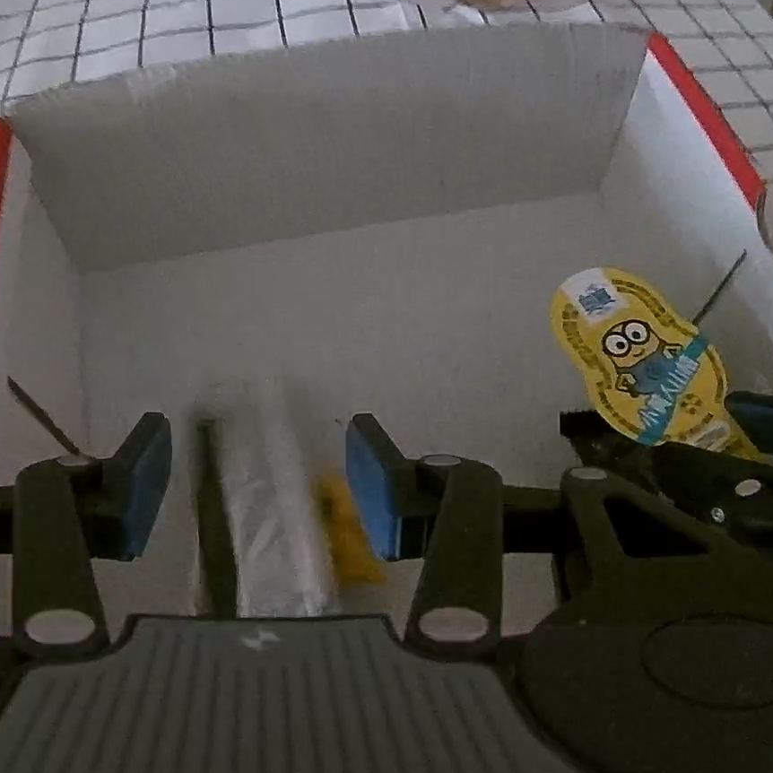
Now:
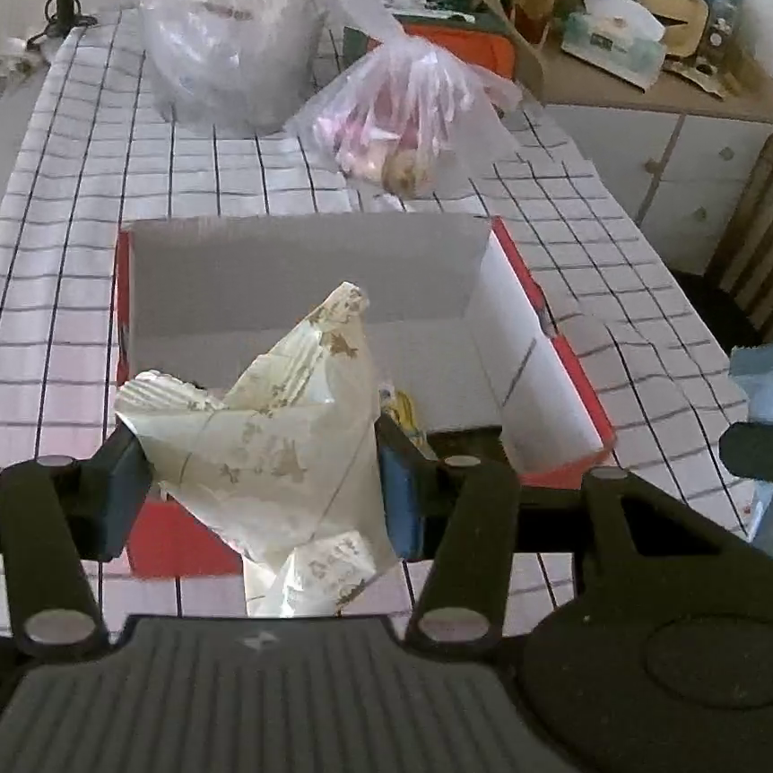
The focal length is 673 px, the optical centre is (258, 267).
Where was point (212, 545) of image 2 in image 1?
hidden
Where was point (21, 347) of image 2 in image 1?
out of view
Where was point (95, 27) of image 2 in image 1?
out of view
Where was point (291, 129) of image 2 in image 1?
out of view
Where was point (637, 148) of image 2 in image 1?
out of view
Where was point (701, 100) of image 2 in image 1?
out of view
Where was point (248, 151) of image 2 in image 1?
out of view
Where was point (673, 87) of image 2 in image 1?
out of view
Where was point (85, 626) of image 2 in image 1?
on the gripper
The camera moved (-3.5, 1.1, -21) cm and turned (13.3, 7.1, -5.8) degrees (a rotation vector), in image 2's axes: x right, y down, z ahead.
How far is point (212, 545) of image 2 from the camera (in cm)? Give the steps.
In image 1: hidden, so can't triangulate
Estimated depth ~ 33.9 cm
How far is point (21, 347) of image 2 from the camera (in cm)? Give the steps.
In image 1: out of view, so can't triangulate
Estimated depth ~ 50.0 cm
